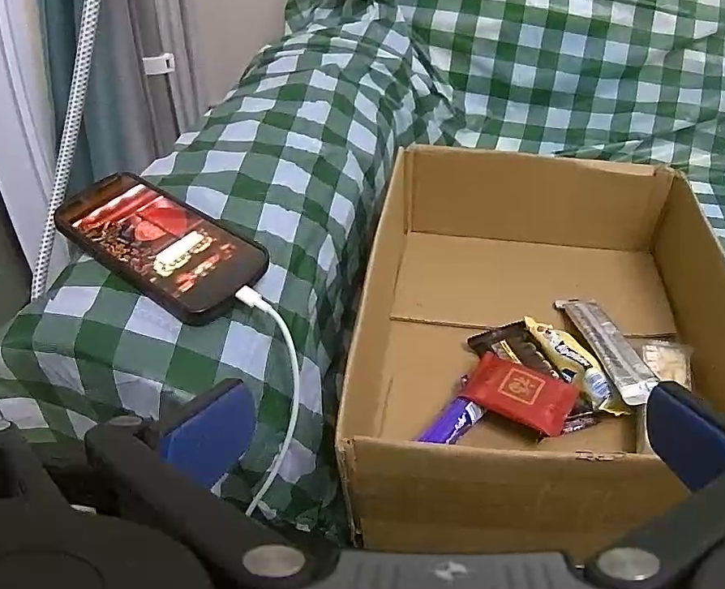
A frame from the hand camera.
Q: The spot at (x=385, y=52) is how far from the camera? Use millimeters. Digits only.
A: 710
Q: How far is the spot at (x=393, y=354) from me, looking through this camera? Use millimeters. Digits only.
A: 498
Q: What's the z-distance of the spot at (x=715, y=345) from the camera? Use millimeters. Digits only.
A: 417
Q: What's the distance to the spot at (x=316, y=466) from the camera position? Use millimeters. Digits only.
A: 391
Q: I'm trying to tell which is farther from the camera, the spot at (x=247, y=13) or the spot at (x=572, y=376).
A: spot at (x=247, y=13)
